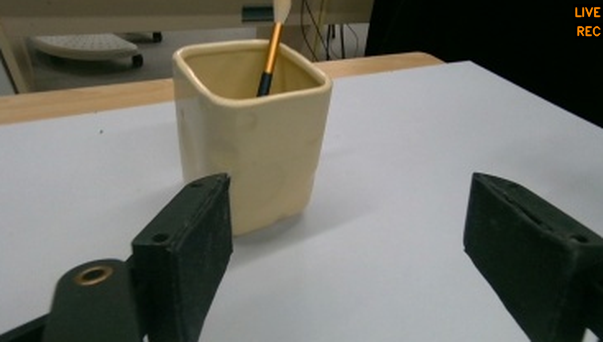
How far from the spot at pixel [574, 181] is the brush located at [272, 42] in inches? Looks like 13.7 in.
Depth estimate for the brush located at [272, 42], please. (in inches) 9.8 in.
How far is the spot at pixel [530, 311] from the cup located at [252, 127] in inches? About 5.9 in apart.
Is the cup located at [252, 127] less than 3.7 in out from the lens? no
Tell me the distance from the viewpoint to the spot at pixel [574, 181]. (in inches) 14.5 in.
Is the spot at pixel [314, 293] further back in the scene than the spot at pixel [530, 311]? yes
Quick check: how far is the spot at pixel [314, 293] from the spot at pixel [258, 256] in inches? approx 1.8 in
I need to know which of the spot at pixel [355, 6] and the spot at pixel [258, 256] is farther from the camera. The spot at pixel [355, 6], it's more distant.
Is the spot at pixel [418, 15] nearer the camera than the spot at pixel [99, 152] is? no
